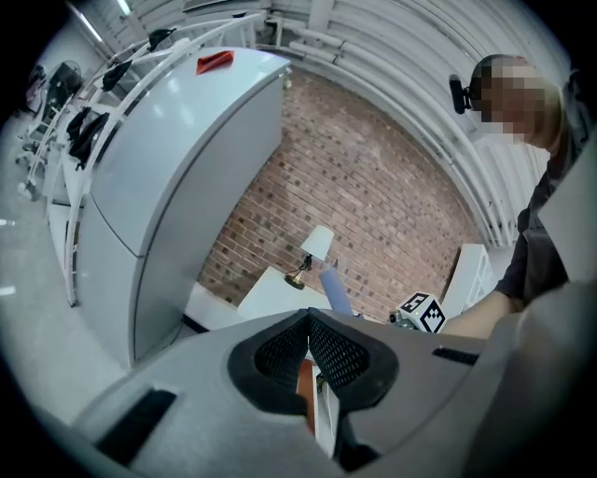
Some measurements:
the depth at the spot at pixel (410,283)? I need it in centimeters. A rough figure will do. 103 cm
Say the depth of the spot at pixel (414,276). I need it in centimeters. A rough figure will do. 103 cm
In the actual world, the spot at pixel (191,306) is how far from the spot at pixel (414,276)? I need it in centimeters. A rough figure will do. 180 cm
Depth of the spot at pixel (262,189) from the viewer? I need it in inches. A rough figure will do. 35 in
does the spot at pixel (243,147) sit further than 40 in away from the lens No
